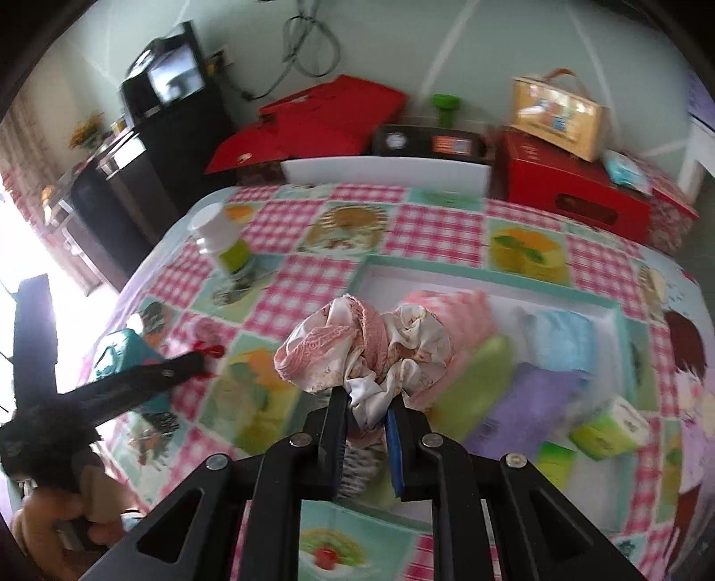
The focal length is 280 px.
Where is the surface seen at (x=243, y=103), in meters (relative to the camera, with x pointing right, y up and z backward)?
(-0.398, 0.706, -0.649)

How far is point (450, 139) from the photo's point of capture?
369 millimetres

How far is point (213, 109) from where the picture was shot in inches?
22.14

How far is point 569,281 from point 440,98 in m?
0.522

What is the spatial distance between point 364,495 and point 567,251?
1.193 feet

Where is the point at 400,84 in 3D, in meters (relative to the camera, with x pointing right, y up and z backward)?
(0.097, 0.592, -0.515)

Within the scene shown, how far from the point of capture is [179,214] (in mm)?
641

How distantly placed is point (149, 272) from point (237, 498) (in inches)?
20.81

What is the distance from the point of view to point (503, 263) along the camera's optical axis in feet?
0.947

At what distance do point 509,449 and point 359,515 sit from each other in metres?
0.113

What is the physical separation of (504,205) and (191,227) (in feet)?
1.412

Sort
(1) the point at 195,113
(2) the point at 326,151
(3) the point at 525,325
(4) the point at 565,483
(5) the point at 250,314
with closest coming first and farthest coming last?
(4) the point at 565,483, (3) the point at 525,325, (5) the point at 250,314, (2) the point at 326,151, (1) the point at 195,113

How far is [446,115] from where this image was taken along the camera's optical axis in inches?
20.39

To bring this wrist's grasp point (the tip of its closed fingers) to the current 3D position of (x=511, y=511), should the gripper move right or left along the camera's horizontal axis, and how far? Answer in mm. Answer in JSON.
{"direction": "right", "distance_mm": 36}

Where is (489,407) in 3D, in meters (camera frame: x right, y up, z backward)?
(0.102, -0.074, -0.195)

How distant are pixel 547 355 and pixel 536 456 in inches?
3.57

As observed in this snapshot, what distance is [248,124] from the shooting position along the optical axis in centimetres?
71.7

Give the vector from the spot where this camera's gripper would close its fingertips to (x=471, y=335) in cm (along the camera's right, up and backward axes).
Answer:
(8.0, 2.1, -6.3)

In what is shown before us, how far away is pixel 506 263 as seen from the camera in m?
0.289

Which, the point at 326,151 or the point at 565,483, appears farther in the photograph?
the point at 326,151

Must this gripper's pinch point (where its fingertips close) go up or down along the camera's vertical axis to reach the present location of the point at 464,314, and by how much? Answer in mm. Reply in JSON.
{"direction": "up", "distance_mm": 37}

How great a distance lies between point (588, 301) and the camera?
216 millimetres

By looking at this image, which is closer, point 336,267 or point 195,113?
point 336,267

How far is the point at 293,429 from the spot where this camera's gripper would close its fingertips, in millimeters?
105

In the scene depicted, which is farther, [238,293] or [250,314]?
[238,293]

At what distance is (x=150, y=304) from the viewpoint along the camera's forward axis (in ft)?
1.158

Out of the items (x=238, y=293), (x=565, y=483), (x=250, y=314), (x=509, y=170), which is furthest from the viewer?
(x=509, y=170)
